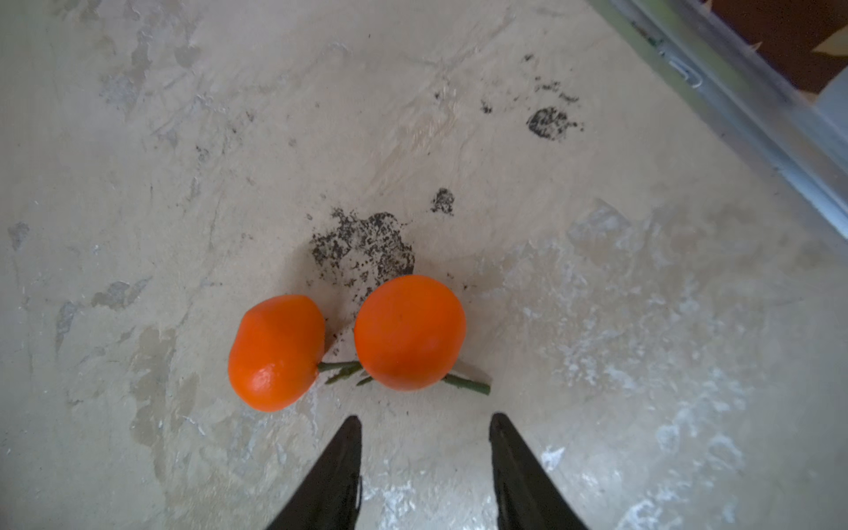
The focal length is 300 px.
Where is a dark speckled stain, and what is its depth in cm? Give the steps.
Position in the image: (363, 255)
Endpoints: (319, 271), (400, 226)
Apparent span = sqrt((400 - 319)**2 + (271 - 226)**2) = 93 px
Actual span ~ 4.7 cm
Distance = focal length * actual span / apparent span = 300 * 4.7 / 93 = 15.2 cm
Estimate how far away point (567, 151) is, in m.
0.14
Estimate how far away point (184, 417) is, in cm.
15.6
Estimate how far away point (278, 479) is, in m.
0.14
